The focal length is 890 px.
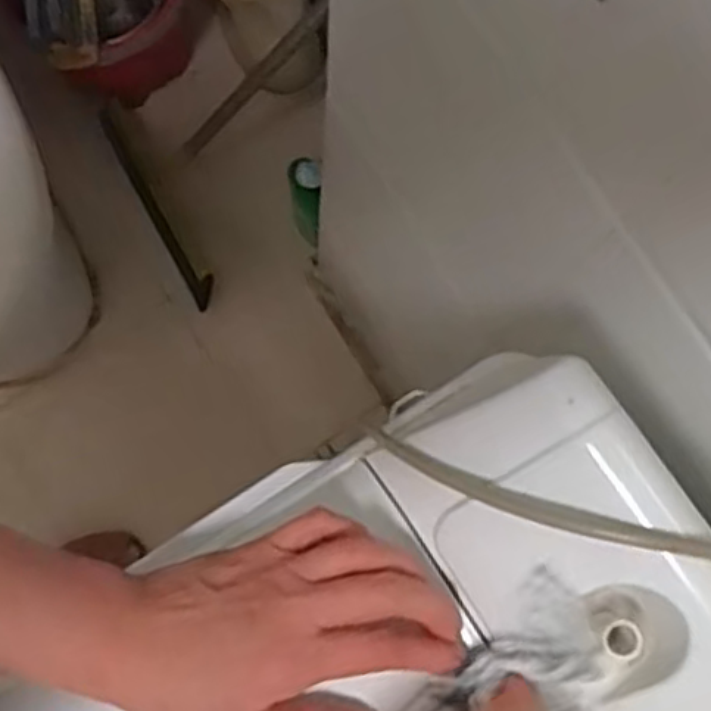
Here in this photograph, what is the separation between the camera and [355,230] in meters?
1.146

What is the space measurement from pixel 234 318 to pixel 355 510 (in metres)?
0.862

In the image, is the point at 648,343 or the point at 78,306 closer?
the point at 648,343

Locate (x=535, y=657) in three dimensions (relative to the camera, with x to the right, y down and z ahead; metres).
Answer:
(0.074, 0.124, 0.372)

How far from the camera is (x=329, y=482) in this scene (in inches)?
17.39

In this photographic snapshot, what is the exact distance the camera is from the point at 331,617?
1.210 ft

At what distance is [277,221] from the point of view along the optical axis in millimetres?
1225

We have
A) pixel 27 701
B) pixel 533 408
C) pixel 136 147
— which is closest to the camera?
pixel 533 408

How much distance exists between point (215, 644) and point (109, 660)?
1.68 inches

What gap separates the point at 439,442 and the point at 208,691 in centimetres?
14.2

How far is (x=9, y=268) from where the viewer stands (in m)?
1.210

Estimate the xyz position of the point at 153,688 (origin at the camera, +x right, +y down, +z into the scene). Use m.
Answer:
(-0.081, 0.134, 0.366)

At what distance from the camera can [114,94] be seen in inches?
49.91

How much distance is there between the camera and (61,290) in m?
1.232

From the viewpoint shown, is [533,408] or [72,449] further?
[72,449]

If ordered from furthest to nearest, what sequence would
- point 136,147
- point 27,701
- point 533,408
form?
point 136,147, point 27,701, point 533,408

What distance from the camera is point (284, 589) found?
37.5 centimetres

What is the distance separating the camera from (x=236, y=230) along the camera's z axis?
4.012ft

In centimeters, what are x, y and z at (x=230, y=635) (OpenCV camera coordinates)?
(-5.1, 11.3, 36.6)

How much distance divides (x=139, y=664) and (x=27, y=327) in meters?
0.956

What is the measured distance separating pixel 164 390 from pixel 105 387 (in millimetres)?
80

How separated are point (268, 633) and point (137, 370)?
92.9 cm

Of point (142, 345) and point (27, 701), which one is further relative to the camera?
point (142, 345)
